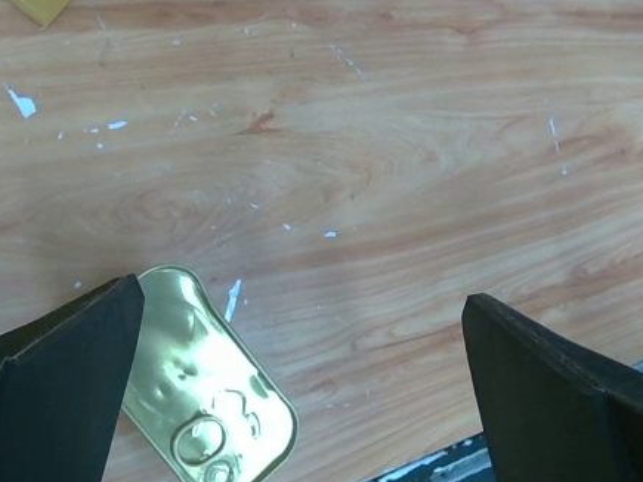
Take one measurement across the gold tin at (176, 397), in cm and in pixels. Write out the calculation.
Real size ≈ 5.2 cm
Edges: (137, 427), (245, 347)
Apparent size = √((245 − 137)² + (427 − 347)²) = 134 px
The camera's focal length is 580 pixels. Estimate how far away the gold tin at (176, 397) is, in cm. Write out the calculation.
Depth = focal length × real size / apparent size = 580 × 5.2 / 134 = 22.5 cm
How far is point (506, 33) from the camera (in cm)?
39.0
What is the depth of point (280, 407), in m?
0.249
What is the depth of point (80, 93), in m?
0.274
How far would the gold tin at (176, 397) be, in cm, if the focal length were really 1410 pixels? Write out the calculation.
Depth = focal length × real size / apparent size = 1410 × 5.2 / 134 = 54.7 cm
